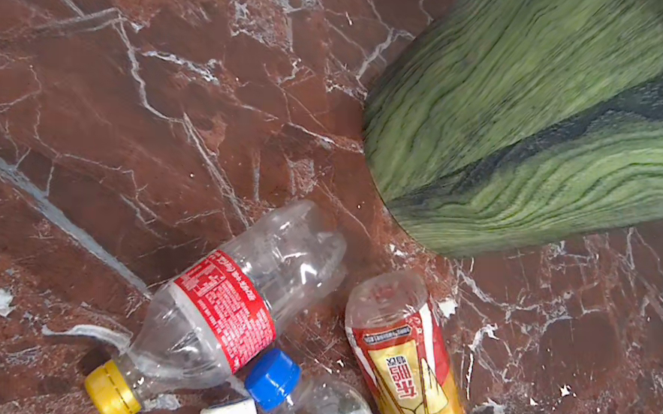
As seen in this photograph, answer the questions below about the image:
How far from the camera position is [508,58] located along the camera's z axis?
0.313m

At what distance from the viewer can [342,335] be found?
0.374 meters

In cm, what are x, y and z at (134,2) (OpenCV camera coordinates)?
(-14.0, -13.5, 34.9)

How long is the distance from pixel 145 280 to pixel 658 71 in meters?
0.296

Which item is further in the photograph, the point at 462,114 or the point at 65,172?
the point at 462,114

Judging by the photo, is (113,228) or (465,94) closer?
(113,228)

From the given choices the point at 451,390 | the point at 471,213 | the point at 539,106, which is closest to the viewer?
the point at 539,106

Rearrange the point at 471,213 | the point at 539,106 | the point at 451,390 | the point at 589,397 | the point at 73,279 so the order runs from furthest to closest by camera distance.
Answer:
the point at 589,397 → the point at 471,213 → the point at 451,390 → the point at 539,106 → the point at 73,279

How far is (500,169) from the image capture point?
1.126 feet

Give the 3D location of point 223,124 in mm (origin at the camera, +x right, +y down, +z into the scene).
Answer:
(-79, -56, 363)

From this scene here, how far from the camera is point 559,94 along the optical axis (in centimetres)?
29.4

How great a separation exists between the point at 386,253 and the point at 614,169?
0.577 ft

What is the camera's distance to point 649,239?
2.194 ft

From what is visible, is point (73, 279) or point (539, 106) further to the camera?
point (539, 106)

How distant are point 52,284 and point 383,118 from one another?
266 mm

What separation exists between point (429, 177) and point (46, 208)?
25.8 centimetres

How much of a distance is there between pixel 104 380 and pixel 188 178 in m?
0.132

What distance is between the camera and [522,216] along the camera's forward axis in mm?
356

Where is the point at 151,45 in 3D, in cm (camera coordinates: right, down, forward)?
(-12.7, -10.6, 34.6)

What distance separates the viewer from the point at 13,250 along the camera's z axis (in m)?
0.268

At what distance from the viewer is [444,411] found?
1.103 feet

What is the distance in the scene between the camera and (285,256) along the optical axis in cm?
29.2

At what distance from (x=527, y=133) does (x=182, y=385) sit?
24.5 centimetres
